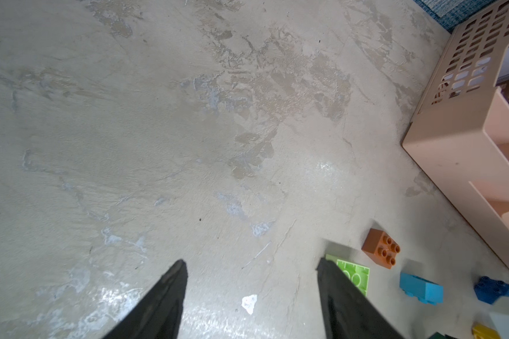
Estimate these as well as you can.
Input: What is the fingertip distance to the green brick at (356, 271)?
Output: Around 18.0 cm
